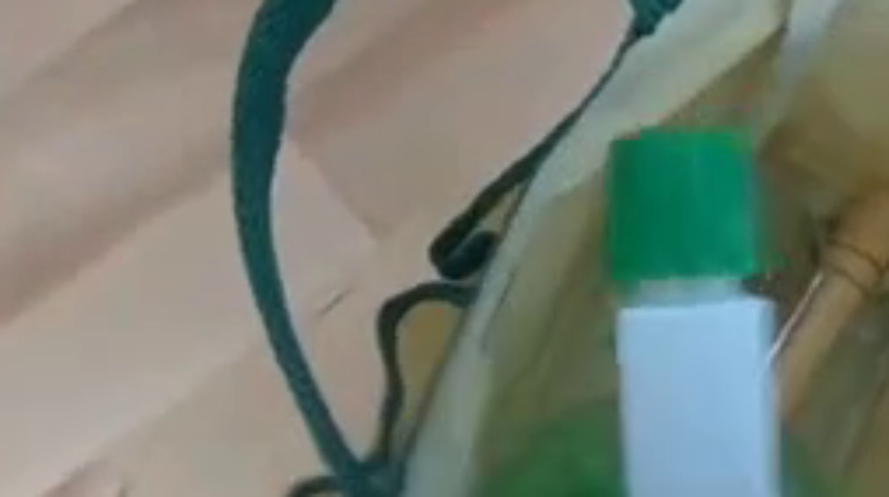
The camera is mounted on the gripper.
distance from the pale wooden handle at (x=838, y=288) to the green cap at (x=680, y=169)?
About 21.0 cm.
Quick one: depth of the pale wooden handle at (x=838, y=288)?
About 30.5 cm.
From this photo, how wide is the green cap at (x=680, y=169)?
About 1.3 cm.
From where this photo was taken, how far away is the green cap at (x=680, y=169)?
About 10.4 cm.
